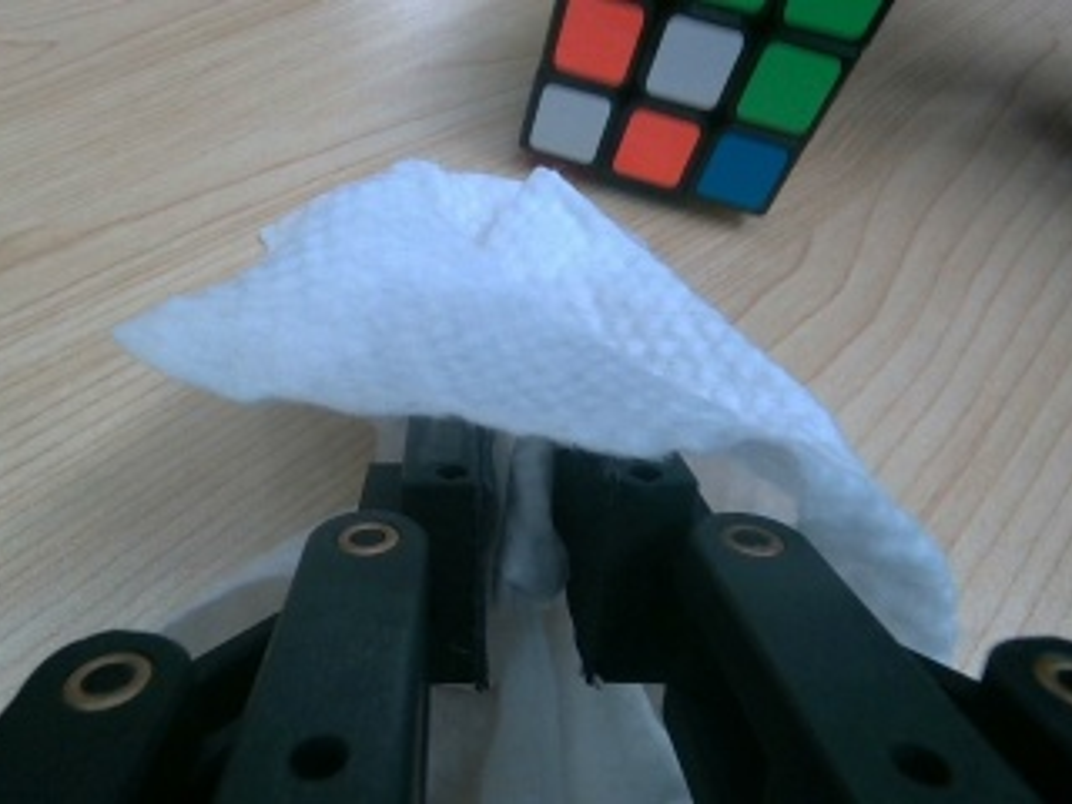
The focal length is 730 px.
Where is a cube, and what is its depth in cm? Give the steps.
Position in the image: (691, 82)
Edges: (530, 107), (825, 107)
Size in the image = 825 - 530 = 295 px
Physical size ~ 5.6 cm
Distance from the camera = focal length * physical size / size in the image = 730 * 5.6 / 295 = 13.9 cm
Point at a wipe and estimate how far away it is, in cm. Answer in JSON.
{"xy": [494, 319], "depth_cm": 8.4}
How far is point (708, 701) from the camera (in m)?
0.068
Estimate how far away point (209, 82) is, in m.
0.169
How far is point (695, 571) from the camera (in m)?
0.070
